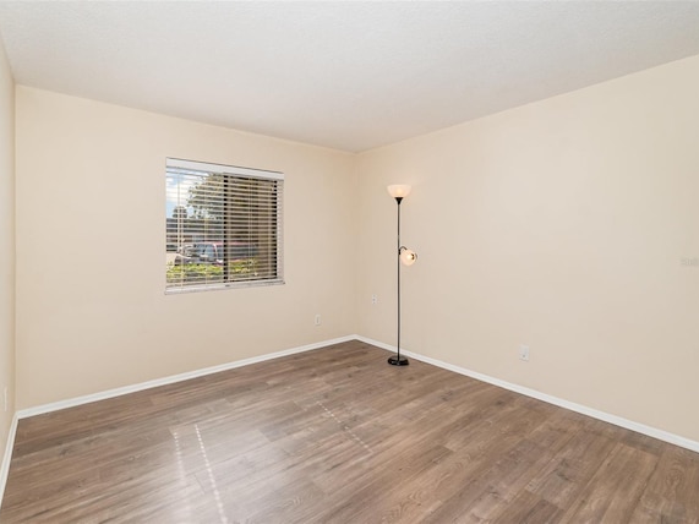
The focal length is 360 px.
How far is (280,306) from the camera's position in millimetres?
4177

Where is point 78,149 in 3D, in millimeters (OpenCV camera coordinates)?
(-2216, -916, 2819)

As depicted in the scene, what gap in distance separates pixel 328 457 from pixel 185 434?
41.2 inches

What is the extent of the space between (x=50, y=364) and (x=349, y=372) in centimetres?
258

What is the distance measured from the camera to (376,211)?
464 cm

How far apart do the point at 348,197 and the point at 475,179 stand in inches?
69.7

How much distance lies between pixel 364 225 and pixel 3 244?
3.60 m

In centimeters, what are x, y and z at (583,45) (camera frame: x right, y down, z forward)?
(143, -132, 226)

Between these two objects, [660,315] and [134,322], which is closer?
[660,315]

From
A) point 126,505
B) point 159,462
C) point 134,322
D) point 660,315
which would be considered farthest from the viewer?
point 134,322

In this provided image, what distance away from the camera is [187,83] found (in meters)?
2.62

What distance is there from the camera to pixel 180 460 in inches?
85.0

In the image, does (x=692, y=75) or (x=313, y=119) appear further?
(x=313, y=119)

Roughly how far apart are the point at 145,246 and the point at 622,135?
3.96m

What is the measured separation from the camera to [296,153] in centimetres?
426

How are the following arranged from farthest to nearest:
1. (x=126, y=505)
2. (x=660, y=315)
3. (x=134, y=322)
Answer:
(x=134, y=322) > (x=660, y=315) > (x=126, y=505)

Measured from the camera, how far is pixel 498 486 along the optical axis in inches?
79.8

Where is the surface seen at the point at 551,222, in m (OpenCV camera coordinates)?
(1.69, -0.33, 3.08)

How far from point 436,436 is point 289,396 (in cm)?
128

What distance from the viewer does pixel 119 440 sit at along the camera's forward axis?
7.75 feet

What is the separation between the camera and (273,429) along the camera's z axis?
2.56 m

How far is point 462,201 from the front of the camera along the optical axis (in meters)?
3.69

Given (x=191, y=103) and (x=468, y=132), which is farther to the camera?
(x=468, y=132)
